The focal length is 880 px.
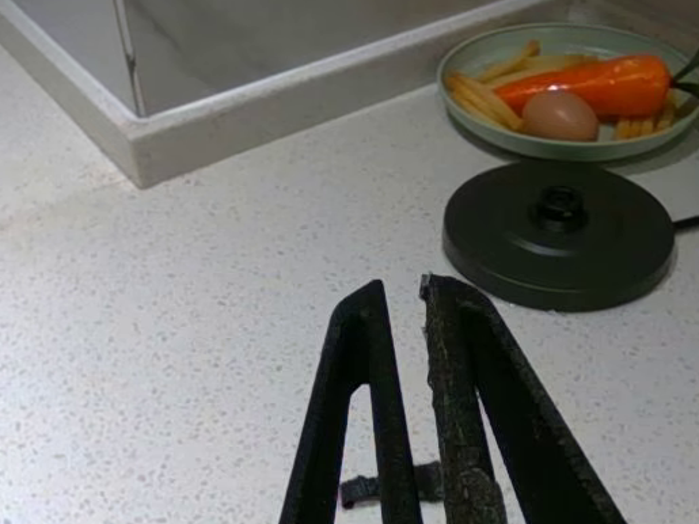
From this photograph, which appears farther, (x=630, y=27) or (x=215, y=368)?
(x=630, y=27)

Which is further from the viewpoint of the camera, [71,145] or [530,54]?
[530,54]

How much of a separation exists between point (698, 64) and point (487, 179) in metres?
0.184

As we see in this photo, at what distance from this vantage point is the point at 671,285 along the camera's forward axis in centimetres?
52.3

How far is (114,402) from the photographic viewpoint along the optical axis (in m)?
0.467

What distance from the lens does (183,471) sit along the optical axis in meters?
0.429

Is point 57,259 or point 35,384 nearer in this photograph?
point 35,384

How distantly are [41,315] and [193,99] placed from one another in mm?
200

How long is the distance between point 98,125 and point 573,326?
1.239 ft

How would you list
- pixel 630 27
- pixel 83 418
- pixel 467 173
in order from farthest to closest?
1. pixel 630 27
2. pixel 467 173
3. pixel 83 418

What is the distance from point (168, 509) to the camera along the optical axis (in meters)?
0.411

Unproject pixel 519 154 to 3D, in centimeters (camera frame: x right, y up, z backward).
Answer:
(12.5, 7.8, -65.0)

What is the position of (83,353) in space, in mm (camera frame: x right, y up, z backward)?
(-153, -53, -499)

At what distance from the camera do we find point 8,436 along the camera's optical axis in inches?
17.74

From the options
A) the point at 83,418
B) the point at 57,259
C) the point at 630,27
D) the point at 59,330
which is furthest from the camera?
the point at 630,27

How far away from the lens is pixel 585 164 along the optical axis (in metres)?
0.594

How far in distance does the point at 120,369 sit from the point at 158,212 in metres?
0.153

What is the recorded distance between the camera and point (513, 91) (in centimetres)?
66.9

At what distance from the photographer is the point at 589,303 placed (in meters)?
0.506

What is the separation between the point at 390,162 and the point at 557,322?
20.3cm

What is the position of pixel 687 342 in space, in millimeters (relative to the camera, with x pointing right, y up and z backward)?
(188, -45, -483)

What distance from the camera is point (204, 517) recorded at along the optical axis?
0.406 meters

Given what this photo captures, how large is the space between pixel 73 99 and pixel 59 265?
7.13 inches
